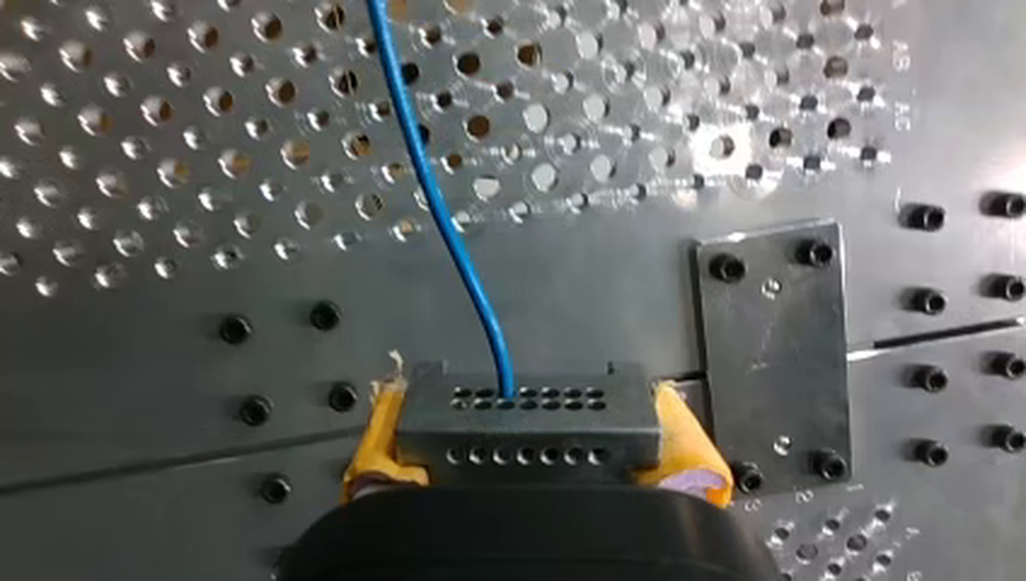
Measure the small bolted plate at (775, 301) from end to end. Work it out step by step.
Real span ≈ 9.6 cm
Edge pixels: (765, 232), (796, 487)
Span in pixels = sqrt((796 - 765)^2 + (487 - 232)^2) = 257 px
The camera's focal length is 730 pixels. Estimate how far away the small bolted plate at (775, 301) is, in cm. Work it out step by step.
Depth = focal length * real span / span in pixels = 730 * 9.6 / 257 = 27.3 cm
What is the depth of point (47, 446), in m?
0.256
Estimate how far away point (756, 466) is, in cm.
26.9
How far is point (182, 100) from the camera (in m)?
0.233
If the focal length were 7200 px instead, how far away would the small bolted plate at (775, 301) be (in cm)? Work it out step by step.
Depth = focal length * real span / span in pixels = 7200 * 9.6 / 257 = 268.9 cm
